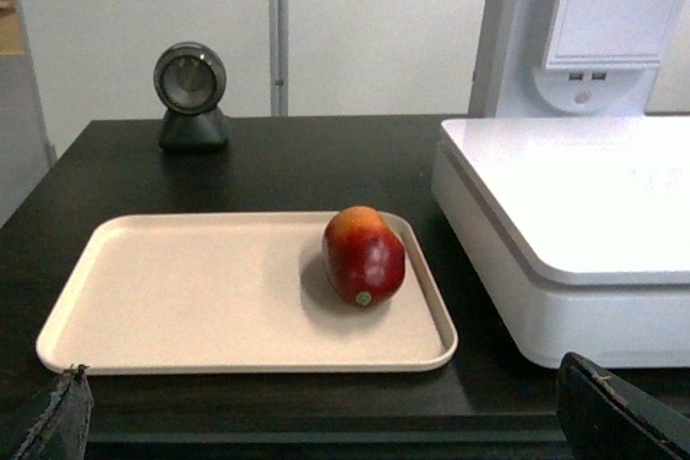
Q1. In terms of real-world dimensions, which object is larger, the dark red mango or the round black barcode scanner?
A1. the round black barcode scanner

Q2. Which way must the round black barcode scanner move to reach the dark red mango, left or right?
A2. right

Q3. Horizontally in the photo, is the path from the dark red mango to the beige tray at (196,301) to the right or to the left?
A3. left

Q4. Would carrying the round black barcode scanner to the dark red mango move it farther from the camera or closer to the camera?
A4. closer

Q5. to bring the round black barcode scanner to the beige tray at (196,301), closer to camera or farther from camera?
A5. closer

